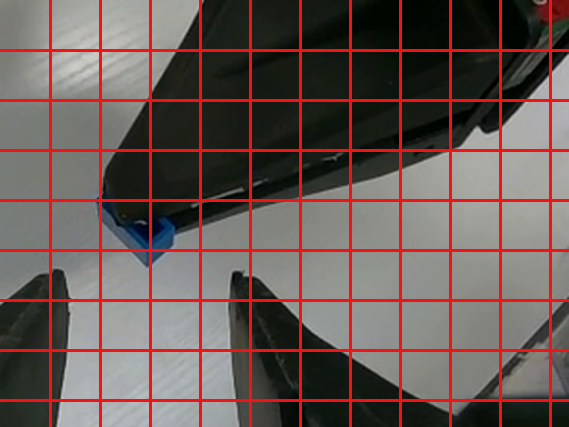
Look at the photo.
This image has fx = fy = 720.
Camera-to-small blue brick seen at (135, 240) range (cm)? 14.7 centimetres
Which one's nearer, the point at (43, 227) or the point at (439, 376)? the point at (43, 227)
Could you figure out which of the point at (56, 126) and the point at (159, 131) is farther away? the point at (56, 126)
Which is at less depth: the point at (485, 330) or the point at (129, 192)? the point at (129, 192)
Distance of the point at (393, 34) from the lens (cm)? 15.7 centimetres
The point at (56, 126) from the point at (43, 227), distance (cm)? 4.5 centimetres
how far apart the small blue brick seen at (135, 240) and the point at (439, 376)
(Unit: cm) 32.9 centimetres
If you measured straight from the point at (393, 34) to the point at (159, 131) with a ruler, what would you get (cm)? 5.4 centimetres
